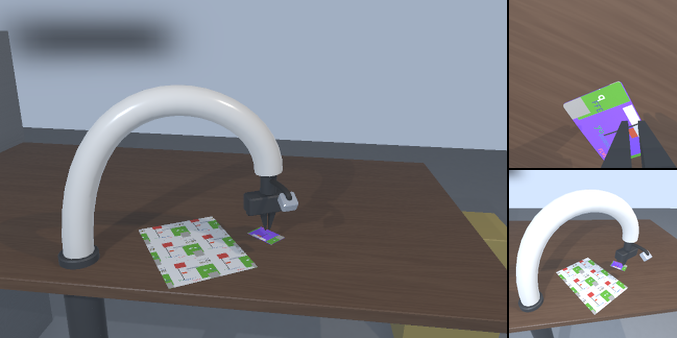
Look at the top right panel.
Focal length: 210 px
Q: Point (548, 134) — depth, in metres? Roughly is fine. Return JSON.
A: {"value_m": 0.20}
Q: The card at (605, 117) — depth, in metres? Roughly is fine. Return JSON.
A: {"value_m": 0.18}
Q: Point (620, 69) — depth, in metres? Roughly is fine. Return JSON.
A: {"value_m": 0.15}
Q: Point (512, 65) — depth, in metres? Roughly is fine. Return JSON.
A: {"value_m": 0.16}
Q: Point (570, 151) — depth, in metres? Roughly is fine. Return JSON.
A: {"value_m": 0.20}
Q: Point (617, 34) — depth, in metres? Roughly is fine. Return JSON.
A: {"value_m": 0.14}
